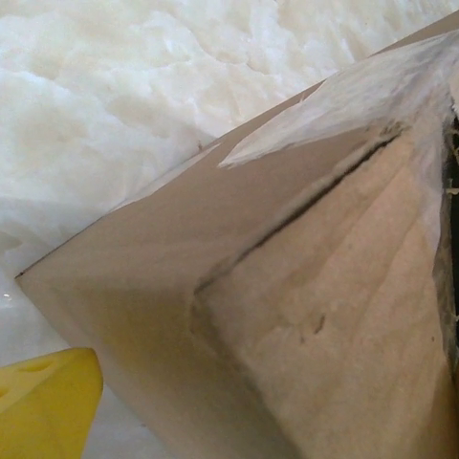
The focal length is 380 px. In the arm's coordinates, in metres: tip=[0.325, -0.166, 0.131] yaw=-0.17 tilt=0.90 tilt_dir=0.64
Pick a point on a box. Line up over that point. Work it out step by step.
Box: pixel (277, 353)
Spot straight below the gripper: (276, 370)
Error right in the image ≈ -0.027 m
Error up in the image ≈ 0.011 m
Image right, in the arm's axes = (cos(yaw), sin(yaw)) = (cos(-0.17), sin(-0.17)) = (0.986, -0.169)
Image up, in the arm's axes = (-sin(yaw), cos(yaw)) = (0.169, 0.986)
Move = error right × image right + error up × image up = -0.027 × (0.986, -0.169) + 0.011 × (0.169, 0.986) = (-0.025, 0.015) m
New position = tip + move = (0.325, -0.166) + (-0.025, 0.015) = (0.300, -0.151) m
Distance to move = √((-0.025)² + 0.015²) = 0.029 m
Lined up before the move (within 0.02 m)? 0.029 ≥ 0.02, so no
